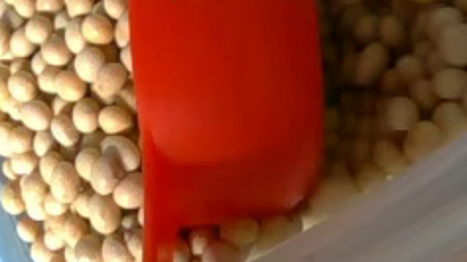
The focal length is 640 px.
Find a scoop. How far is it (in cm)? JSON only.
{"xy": [223, 2], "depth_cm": 10.3}
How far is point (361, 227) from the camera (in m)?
0.094
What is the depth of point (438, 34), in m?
0.115
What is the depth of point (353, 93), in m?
0.128
